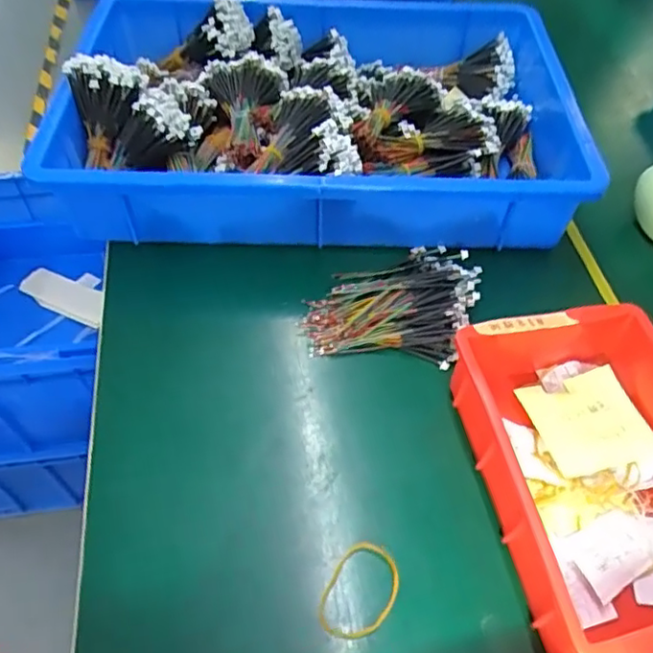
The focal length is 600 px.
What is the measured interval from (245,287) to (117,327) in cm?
10.4

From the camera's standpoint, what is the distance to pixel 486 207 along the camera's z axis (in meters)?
0.482

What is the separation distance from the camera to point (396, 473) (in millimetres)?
389

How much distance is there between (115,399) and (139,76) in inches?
11.23

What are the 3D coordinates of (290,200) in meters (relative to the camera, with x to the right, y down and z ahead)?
(-0.028, -0.098, 0.469)

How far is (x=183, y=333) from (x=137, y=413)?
7.4 centimetres

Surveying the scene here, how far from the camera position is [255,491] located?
1.252 feet

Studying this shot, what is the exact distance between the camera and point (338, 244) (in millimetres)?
517

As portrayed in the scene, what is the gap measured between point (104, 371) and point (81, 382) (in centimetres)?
45.3

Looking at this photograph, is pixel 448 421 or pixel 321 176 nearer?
pixel 448 421

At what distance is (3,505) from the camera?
1106 millimetres

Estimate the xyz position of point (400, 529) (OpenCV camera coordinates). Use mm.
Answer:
(45, 123, 362)

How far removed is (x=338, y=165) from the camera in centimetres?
47.3

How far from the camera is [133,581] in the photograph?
1.108 ft

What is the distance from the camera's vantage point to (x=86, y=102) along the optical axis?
51.7 centimetres

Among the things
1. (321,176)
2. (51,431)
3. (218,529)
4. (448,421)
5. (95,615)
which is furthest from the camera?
(51,431)

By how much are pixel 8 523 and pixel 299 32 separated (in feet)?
3.225

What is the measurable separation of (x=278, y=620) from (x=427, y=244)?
1.057ft

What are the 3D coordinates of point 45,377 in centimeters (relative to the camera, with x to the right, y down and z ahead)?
(-37.2, 6.7, 80.5)

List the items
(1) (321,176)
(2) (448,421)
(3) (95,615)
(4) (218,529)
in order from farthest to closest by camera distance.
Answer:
1. (1) (321,176)
2. (2) (448,421)
3. (4) (218,529)
4. (3) (95,615)

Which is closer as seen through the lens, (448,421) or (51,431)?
(448,421)

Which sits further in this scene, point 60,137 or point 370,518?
point 60,137

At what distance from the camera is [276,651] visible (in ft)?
1.059
